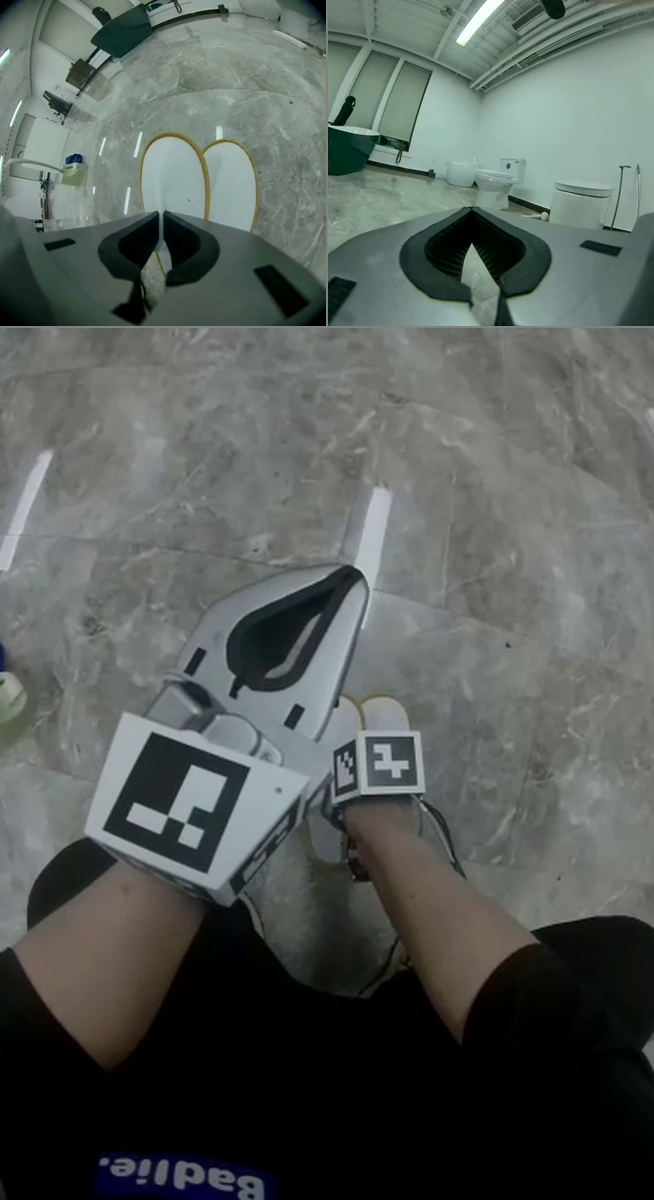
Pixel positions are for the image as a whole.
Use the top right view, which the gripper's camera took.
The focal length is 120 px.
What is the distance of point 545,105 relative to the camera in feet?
6.09

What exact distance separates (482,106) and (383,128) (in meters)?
2.60

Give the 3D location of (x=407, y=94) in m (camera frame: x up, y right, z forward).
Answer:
(1.584, -1.903, 2.209)

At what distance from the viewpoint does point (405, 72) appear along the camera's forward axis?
206.6cm

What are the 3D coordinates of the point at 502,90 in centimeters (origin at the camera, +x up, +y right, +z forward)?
(173.2, 32.7, 268.7)

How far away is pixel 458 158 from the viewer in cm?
300.3

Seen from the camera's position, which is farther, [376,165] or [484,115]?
[484,115]

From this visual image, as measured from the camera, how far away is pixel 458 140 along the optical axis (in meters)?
2.96

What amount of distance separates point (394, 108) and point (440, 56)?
1.74 meters

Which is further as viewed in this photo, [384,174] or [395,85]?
[395,85]

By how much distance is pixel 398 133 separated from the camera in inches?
87.50

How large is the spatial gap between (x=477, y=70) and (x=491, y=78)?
0.57 meters

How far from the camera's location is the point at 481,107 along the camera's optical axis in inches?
128.66

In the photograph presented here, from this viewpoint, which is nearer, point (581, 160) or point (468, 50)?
point (581, 160)

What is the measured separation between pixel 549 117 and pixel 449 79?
261.7cm

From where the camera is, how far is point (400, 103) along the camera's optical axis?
212.7cm

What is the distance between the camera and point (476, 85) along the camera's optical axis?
3032 millimetres

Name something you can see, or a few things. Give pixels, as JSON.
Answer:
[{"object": "dark green tub", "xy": [342, 146]}]
